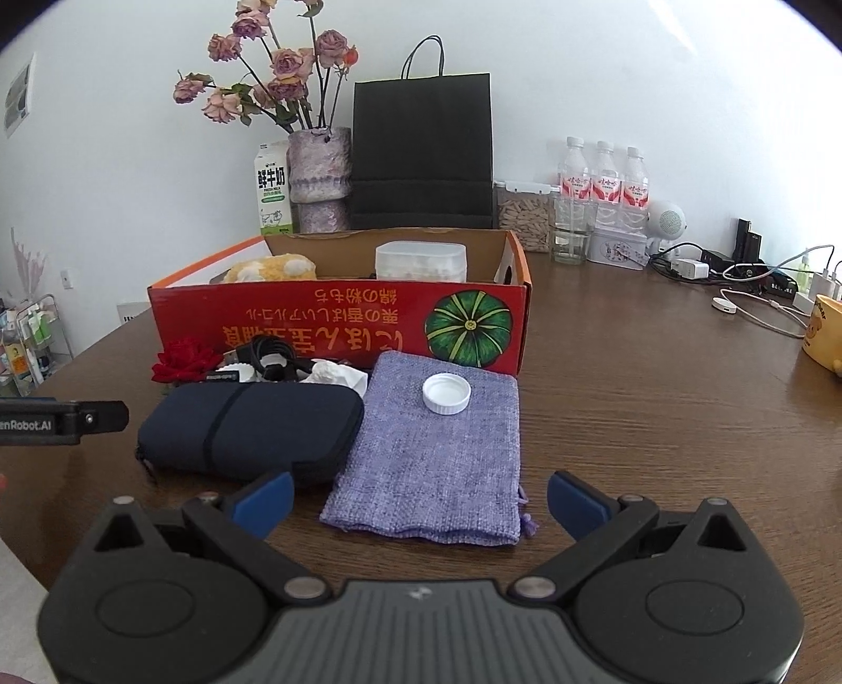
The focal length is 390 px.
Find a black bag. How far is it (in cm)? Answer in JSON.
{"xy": [422, 164], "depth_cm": 60.6}
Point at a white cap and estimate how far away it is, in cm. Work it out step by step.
Position in the image: (445, 393)
Edges: (422, 394), (470, 394)
Span in pixels = 470 - 422 = 48 px
True span ~ 3.0 cm
Depth = focal length * true span / span in pixels = 390 * 3.0 / 48 = 24.4 cm
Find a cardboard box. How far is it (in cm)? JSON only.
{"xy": [346, 314], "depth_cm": 26.8}
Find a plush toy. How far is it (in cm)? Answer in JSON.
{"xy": [288, 267], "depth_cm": 37.8}
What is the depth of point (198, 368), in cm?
25.8
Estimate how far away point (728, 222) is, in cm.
59.5
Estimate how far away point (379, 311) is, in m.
0.263
